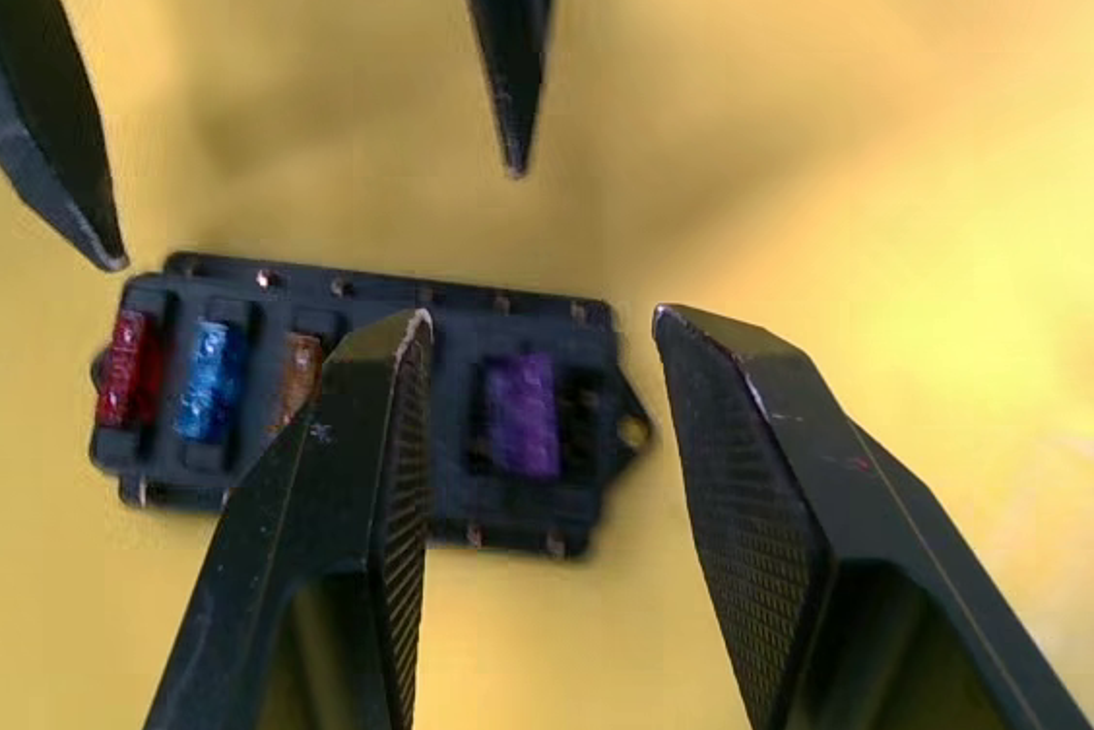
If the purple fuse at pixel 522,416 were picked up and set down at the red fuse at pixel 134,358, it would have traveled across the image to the left.
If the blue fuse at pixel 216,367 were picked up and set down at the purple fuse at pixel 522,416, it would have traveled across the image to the right.
